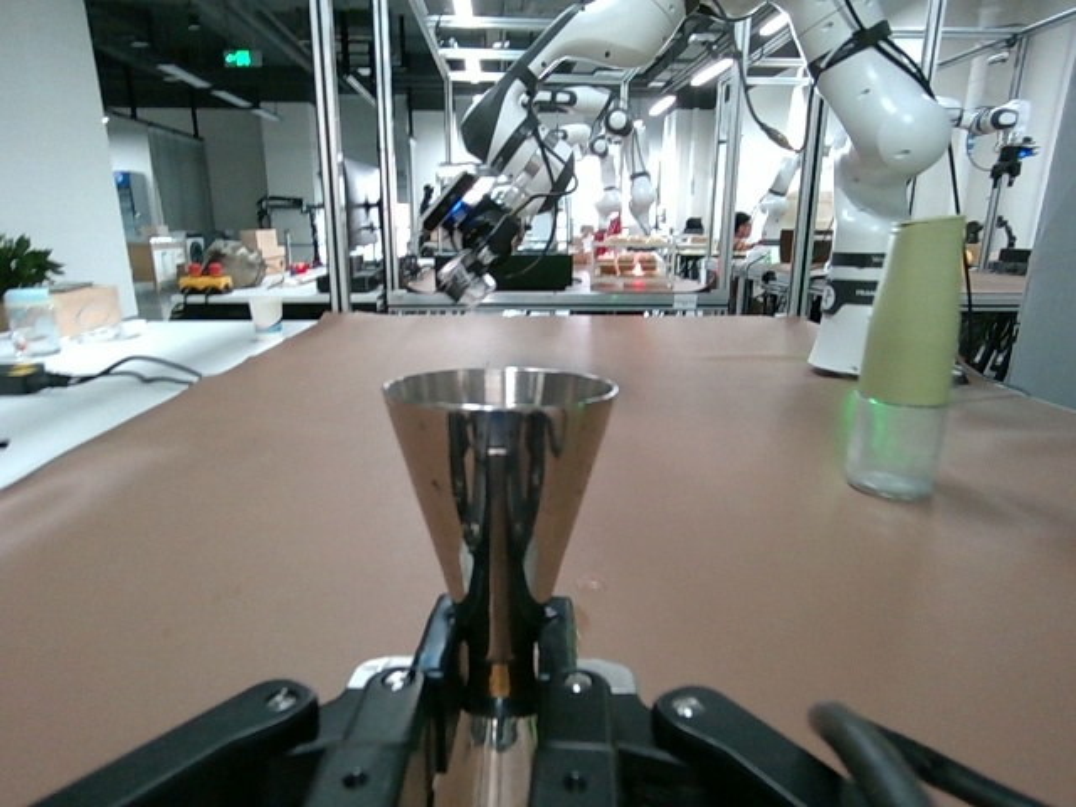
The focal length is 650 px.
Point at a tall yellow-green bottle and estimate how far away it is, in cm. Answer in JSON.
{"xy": [905, 377], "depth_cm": 53.5}
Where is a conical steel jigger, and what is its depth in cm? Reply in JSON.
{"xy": [498, 444], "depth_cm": 11.1}
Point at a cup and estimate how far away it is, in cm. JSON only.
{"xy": [266, 310], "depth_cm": 136.8}
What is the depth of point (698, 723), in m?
0.10
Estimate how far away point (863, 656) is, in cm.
35.4
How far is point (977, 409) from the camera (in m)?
0.83
